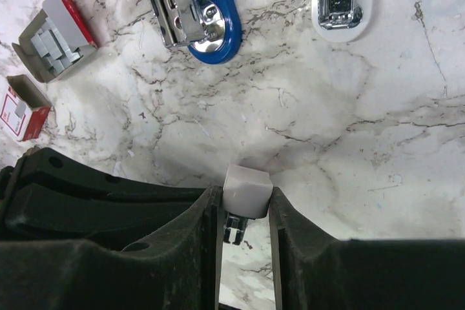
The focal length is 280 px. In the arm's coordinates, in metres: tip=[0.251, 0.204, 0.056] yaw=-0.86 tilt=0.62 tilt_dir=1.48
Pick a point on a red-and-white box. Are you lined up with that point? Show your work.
Red-and-white box: pixel (26, 104)
Spot straight below the gripper: (279, 158)
Gap right in the image ~ -0.248 m
Gap up in the image ~ 0.014 m
Image right, in the arm's axes = (cos(yaw), sin(yaw)) = (cos(-0.86), sin(-0.86)) = (0.652, -0.758)
Image up, in the arm's axes = (-sin(yaw), cos(yaw)) = (0.758, 0.652)
Move = gap right * image right + gap up * image up = -0.248 * (0.652, -0.758) + 0.014 * (0.758, 0.652) = (-0.151, 0.197) m
Target = tip + move = (0.251, 0.204) + (-0.151, 0.197) = (0.100, 0.401) m
Length of the move = sqrt((-0.151)**2 + 0.197**2) = 0.248 m
Lined up (within 0.02 m)? 0.248 >= 0.02, so no
